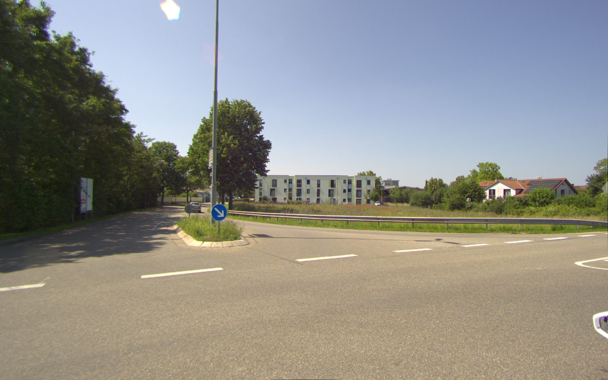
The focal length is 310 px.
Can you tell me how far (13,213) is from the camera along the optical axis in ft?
47.1

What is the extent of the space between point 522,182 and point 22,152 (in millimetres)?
77847

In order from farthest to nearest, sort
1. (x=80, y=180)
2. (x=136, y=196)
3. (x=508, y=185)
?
(x=508, y=185)
(x=136, y=196)
(x=80, y=180)

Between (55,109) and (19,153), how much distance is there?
289 cm

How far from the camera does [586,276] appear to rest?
605 cm

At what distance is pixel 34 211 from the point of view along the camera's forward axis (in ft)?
52.3

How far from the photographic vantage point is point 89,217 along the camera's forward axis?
24.6 metres

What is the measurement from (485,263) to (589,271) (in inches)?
73.1

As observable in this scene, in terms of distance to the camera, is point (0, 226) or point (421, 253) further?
point (0, 226)

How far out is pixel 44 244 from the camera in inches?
403

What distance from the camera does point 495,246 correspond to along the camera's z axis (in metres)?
10.1

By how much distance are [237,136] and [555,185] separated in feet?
201

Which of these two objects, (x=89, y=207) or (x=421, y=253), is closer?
(x=421, y=253)

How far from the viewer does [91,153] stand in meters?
25.2

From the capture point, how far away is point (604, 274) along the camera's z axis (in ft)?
20.4

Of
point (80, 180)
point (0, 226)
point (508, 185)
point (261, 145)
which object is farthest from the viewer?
point (508, 185)

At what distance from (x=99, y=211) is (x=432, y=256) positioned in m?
30.6

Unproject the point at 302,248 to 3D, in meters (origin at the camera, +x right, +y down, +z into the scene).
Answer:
(-0.11, 1.61, 9.40)

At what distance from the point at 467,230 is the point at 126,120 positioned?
32072mm

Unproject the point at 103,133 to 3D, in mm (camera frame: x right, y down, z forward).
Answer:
(-16012, -4428, 24585)

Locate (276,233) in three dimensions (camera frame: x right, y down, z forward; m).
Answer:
(-1.28, 1.72, 13.42)

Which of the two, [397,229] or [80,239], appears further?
[397,229]

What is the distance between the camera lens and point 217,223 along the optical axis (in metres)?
13.3
